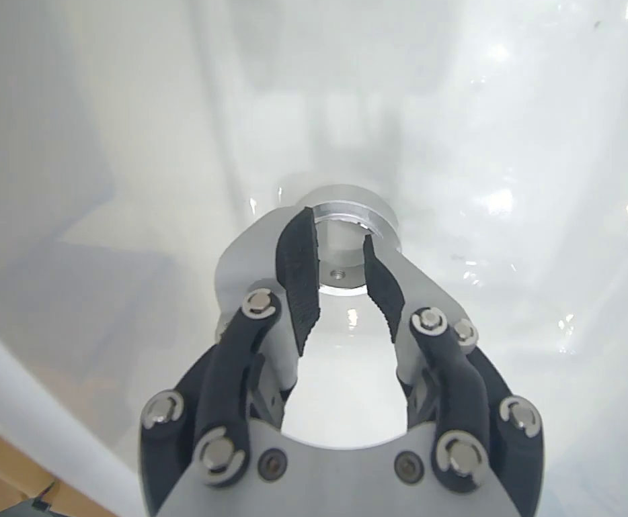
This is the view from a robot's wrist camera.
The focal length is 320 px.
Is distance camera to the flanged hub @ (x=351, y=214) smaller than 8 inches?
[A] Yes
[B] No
A
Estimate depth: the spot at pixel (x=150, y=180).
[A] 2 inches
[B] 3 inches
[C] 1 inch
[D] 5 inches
D
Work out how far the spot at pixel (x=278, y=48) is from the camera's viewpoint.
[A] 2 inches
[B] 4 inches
B
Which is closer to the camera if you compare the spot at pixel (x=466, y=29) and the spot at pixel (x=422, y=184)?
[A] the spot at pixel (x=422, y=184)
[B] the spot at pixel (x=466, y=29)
B
